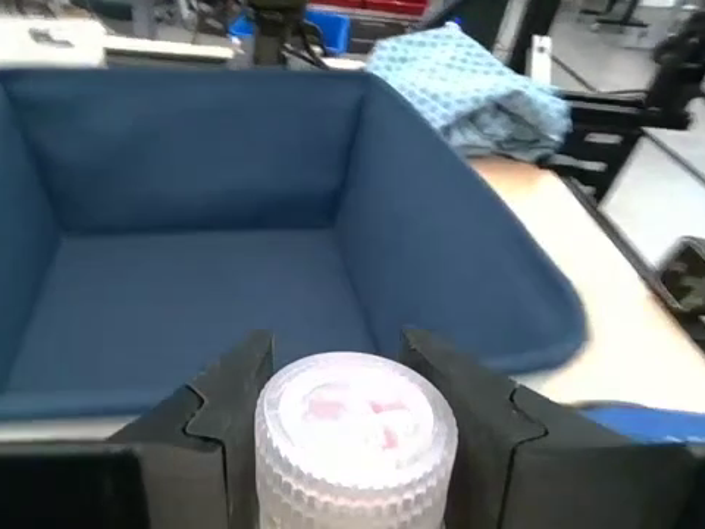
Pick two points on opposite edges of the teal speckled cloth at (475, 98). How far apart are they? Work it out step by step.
Real size ≈ 26.2 cm
Opposite edges: (384, 40), (555, 150)
Size in pixels = sqrt((555 - 384)^2 + (150 - 40)^2) = 203 px
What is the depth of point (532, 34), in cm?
65.9
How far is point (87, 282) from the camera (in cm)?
34.3
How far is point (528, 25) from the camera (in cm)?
65.5
